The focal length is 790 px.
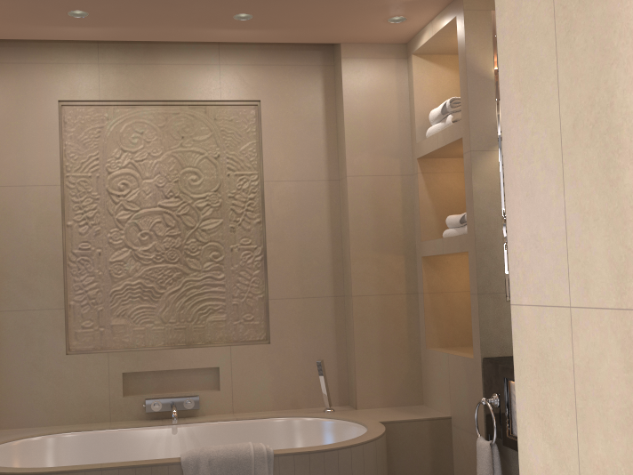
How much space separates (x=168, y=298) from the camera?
4.16 m

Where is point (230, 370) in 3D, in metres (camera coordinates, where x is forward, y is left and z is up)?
(4.18, 0.46, -0.71)

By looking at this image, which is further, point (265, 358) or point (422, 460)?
point (265, 358)

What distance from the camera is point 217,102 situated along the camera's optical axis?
427 centimetres

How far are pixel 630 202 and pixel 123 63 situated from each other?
3499 millimetres

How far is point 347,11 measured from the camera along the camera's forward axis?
378 centimetres

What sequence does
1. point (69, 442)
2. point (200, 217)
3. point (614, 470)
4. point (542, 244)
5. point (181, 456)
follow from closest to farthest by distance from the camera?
point (614, 470) → point (542, 244) → point (181, 456) → point (69, 442) → point (200, 217)

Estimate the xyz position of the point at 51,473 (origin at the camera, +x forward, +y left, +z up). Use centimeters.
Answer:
(296, 102, -90)

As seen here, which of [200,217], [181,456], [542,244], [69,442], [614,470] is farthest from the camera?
[200,217]

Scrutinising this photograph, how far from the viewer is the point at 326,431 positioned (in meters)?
3.97

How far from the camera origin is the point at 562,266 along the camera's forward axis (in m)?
1.28

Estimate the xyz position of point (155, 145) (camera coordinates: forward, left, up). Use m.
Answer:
(4.19, 0.86, 0.49)

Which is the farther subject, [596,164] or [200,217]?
[200,217]

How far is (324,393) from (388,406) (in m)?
0.36

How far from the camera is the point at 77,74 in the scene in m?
4.10

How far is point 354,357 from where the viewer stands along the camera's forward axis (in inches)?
165

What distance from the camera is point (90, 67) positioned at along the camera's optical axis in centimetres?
412

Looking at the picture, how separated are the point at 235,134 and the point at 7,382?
5.77ft

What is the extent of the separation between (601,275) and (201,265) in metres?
3.21

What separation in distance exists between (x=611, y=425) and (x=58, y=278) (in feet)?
11.0

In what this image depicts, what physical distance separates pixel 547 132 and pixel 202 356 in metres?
3.11

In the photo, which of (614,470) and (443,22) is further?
(443,22)

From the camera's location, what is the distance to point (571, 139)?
1.24 meters
